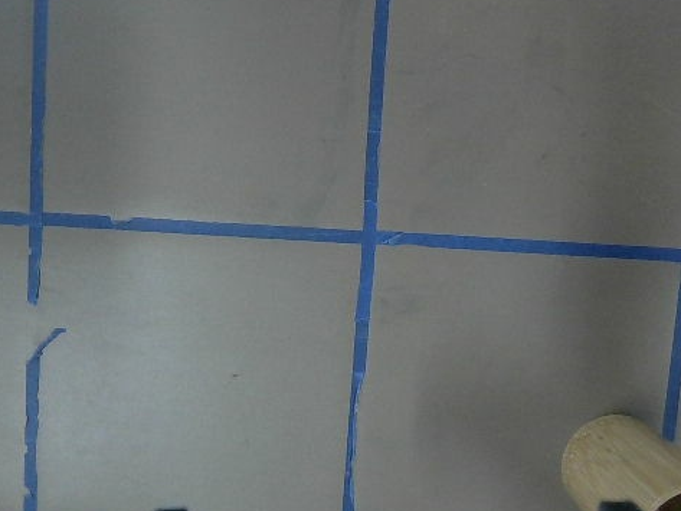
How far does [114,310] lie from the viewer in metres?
0.50

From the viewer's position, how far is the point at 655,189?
0.49 m

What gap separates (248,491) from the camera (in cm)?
50.7

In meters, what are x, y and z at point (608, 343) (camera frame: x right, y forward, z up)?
(0.200, 0.500, -0.066)

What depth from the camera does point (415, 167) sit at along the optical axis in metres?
0.49

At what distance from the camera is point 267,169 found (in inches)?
19.31

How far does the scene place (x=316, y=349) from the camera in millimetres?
500

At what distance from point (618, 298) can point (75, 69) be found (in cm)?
43.0

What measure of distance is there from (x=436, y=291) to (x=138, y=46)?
27.9cm

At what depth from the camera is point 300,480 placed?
0.51 meters

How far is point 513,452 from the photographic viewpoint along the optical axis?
0.51 meters

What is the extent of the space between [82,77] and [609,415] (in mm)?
462

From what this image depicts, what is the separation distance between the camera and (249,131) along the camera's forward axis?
489mm

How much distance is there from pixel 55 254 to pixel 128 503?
19.8cm

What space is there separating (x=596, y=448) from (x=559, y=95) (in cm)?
25.3

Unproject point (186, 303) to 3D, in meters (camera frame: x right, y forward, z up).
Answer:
(-0.115, 0.497, -0.035)

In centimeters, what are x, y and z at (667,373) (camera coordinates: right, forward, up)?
(24.6, 50.1, -8.9)

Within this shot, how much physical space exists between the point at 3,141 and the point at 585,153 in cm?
42.3
